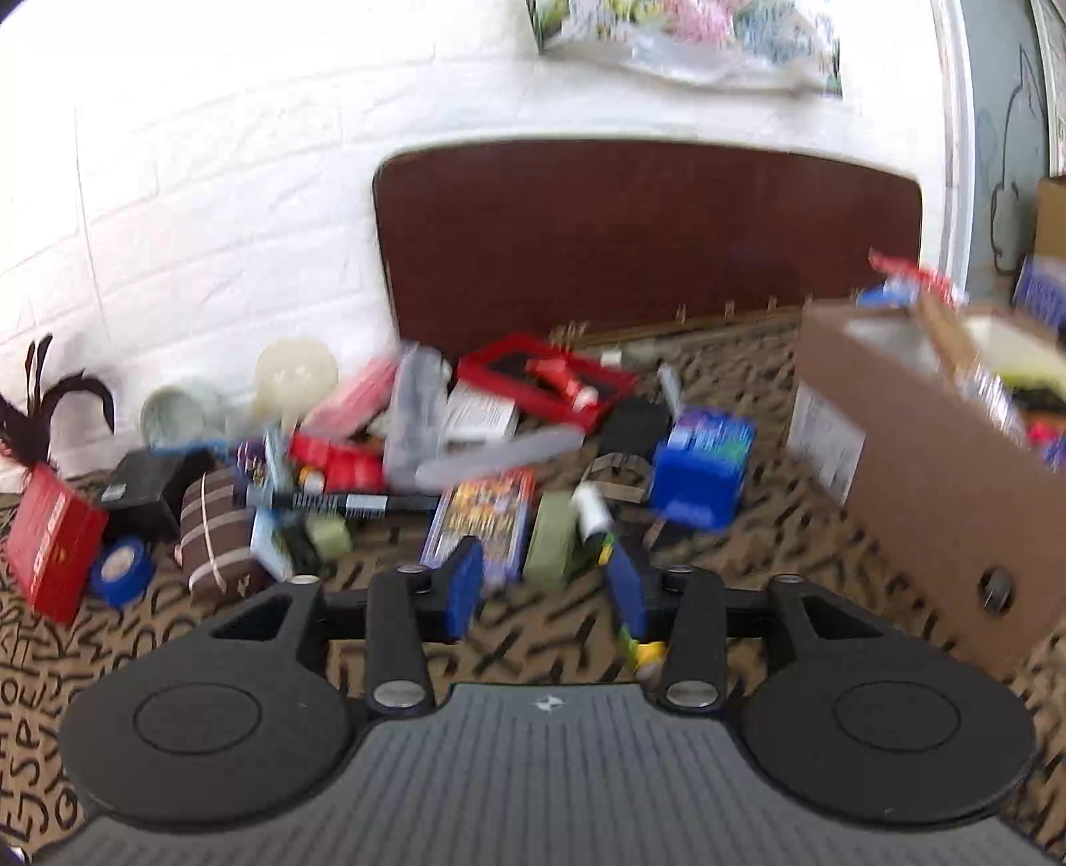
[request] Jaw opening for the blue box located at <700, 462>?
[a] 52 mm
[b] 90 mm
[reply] [a]
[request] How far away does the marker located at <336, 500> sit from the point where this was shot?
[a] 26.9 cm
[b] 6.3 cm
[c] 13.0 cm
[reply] [a]
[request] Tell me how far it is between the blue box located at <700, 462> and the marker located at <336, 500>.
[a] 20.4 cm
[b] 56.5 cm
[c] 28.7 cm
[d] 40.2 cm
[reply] [a]
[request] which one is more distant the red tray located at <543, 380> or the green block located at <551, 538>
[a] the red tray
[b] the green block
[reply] [a]
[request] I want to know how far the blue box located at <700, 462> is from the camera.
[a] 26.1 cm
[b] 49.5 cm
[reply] [a]
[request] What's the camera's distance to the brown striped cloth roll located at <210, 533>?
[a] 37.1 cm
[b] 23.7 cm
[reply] [b]
